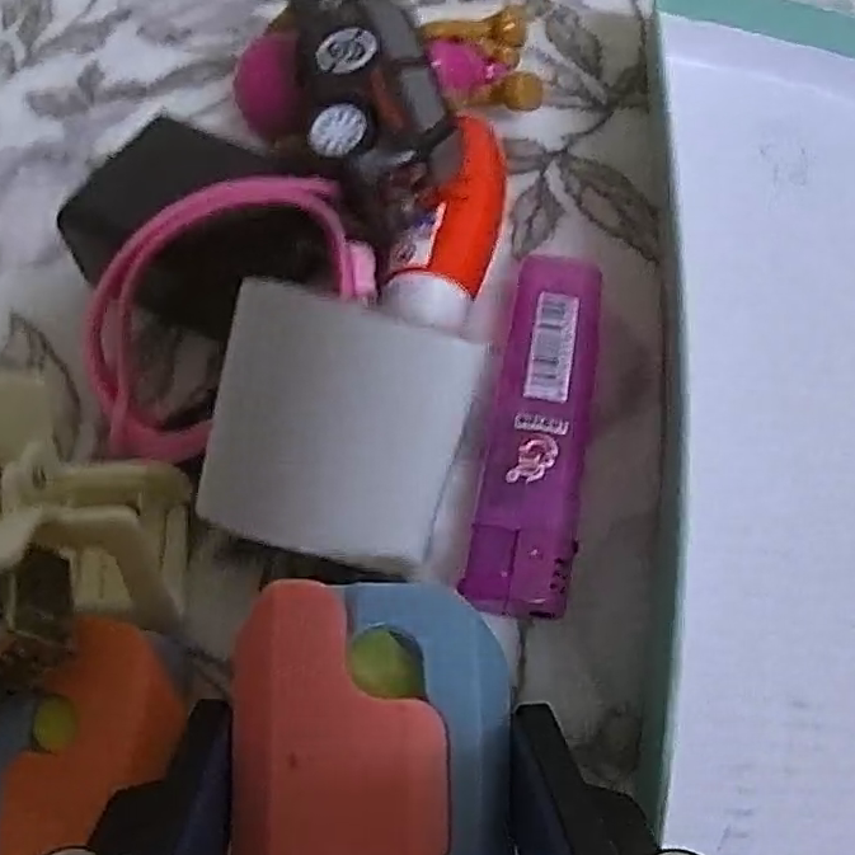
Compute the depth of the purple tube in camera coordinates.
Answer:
About 14.8 cm
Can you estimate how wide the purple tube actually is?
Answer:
About 2.0 cm
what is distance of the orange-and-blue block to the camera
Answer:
About 10.6 cm
